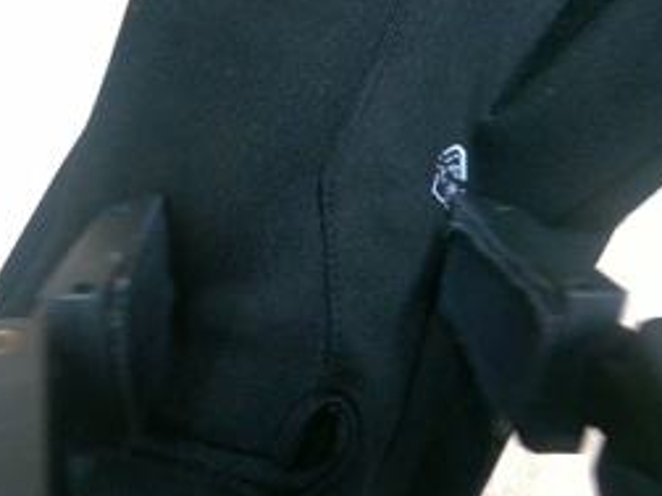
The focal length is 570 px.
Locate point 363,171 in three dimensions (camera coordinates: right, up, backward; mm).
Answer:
(5, 12, -93)

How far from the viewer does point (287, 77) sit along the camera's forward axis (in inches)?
3.51

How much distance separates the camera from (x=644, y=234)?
11.8 centimetres

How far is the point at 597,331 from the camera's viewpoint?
0.07 m

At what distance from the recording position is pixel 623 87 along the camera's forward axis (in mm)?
98

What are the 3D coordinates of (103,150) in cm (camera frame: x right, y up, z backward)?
(-3.9, 1.7, -9.3)

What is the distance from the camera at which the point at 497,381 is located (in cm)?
8.3

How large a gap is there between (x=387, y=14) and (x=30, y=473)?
79mm

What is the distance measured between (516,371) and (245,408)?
0.134ft

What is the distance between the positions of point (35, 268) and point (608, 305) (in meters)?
0.09

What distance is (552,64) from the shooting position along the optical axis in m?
0.10

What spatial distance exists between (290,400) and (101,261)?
0.122 ft

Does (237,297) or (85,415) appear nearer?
(85,415)

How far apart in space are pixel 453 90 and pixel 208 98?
0.132ft

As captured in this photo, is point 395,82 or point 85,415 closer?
point 85,415

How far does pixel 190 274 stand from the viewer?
0.303 ft

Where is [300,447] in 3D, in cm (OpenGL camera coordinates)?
(-0.5, -3.2, -9.2)

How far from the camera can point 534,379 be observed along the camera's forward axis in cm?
7.5

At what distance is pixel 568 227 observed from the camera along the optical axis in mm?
104

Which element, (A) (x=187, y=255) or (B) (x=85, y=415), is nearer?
(B) (x=85, y=415)

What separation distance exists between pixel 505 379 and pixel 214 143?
0.183 feet
